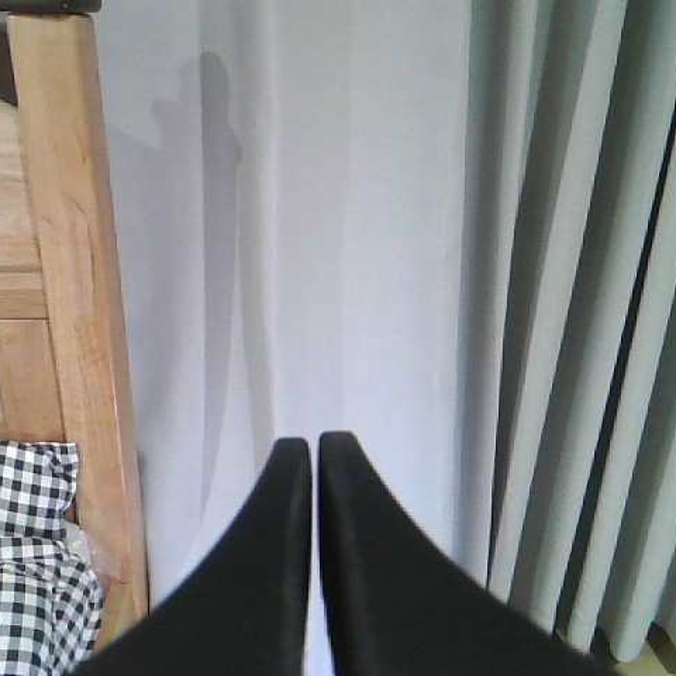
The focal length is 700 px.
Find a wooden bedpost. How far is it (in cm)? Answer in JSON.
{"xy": [52, 48], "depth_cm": 61.5}
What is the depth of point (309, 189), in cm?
78.2
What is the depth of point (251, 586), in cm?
7.4
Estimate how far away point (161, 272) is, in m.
0.84
